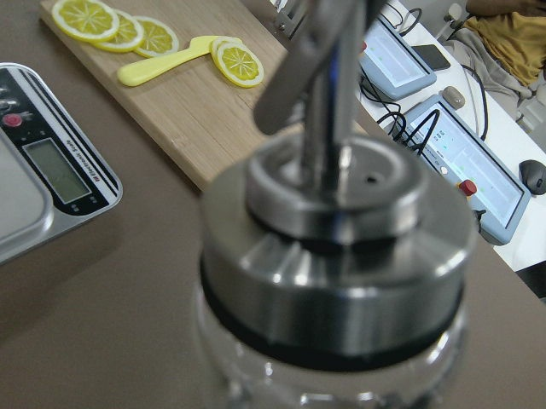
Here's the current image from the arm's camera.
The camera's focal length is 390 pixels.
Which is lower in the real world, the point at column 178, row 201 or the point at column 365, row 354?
The point at column 178, row 201.
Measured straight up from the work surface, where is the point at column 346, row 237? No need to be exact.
Approximately 19 centimeters.
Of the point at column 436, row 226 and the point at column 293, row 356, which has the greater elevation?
The point at column 436, row 226.
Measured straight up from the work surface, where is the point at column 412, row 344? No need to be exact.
Approximately 18 centimeters.
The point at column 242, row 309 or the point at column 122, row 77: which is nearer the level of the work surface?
The point at column 122, row 77.
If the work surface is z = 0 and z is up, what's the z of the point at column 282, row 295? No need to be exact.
Approximately 18 centimeters.
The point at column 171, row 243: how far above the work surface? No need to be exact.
Approximately 0 centimeters.
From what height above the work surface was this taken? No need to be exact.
Approximately 30 centimeters.
